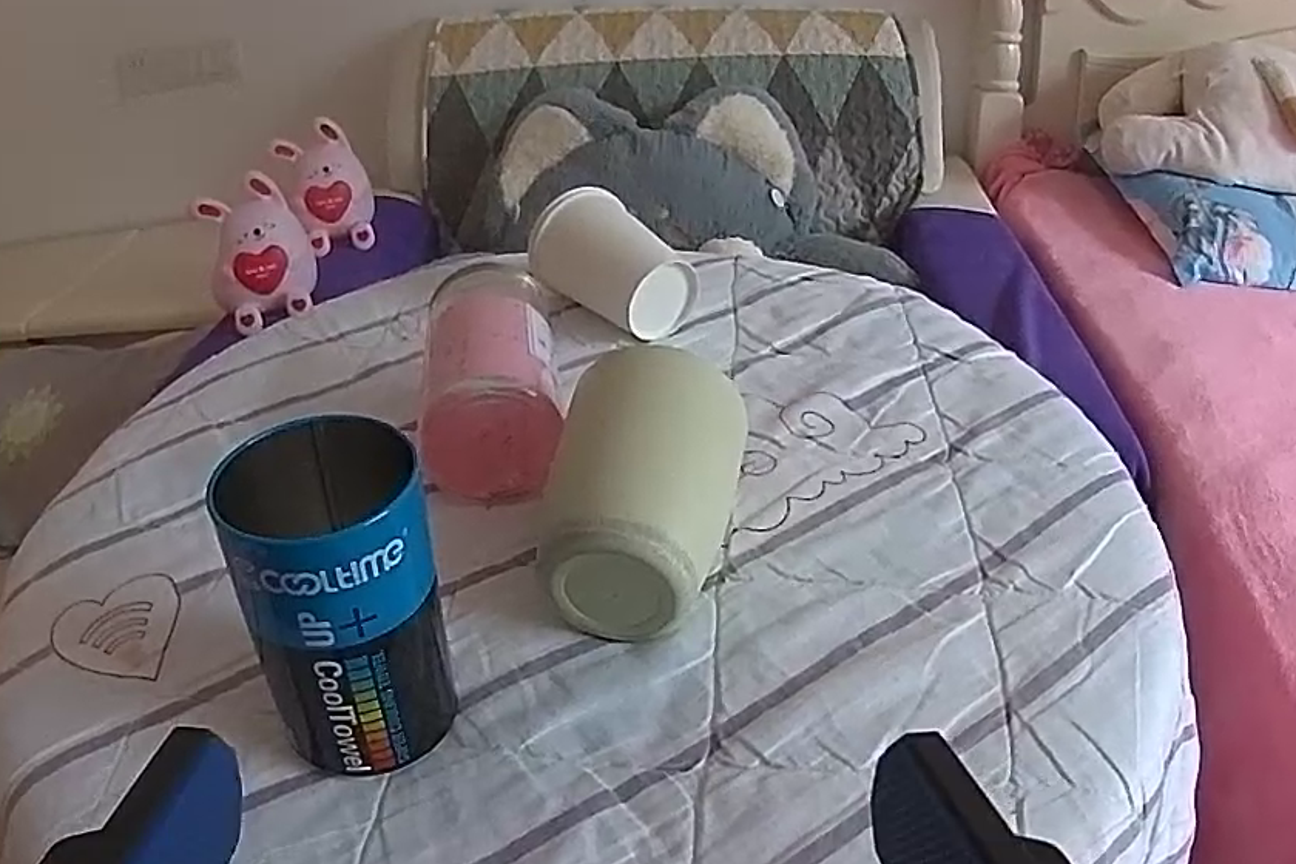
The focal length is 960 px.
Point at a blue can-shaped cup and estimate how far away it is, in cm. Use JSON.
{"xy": [340, 585], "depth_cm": 26.4}
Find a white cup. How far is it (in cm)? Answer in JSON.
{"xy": [608, 261], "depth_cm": 53.8}
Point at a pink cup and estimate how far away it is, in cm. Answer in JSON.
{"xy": [482, 395], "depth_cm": 40.8}
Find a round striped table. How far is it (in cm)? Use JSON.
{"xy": [877, 673], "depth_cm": 32.4}
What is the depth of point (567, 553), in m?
0.336
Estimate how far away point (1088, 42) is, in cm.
109.3
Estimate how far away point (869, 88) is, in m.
1.099
